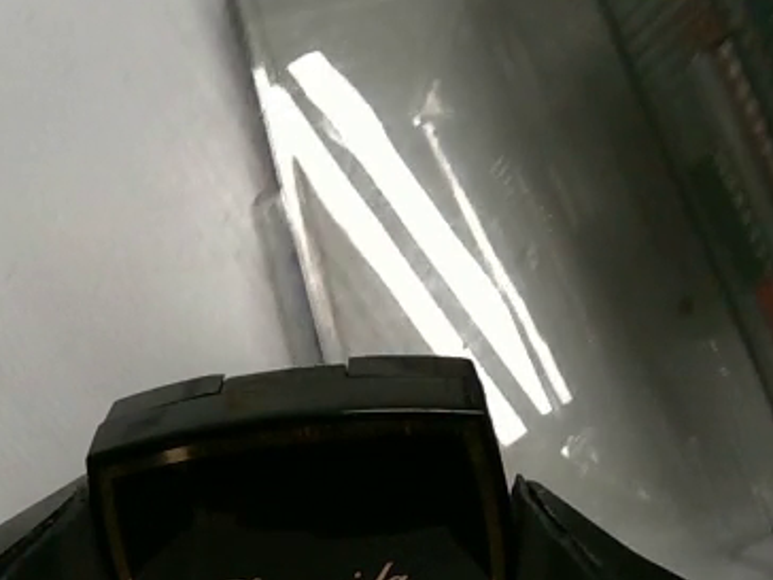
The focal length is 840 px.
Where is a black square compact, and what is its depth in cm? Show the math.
Pixel: (302, 521)
Opposite edges: (111, 566), (507, 519)
Apparent span = sqrt((507 - 111)**2 + (566 - 519)**2) = 399 px
Real span ~ 6.5 cm
Depth = focal length * real span / apparent span = 840 * 6.5 / 399 = 13.7 cm
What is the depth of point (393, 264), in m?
0.29
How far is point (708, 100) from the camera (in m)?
0.21
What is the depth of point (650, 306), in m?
0.30
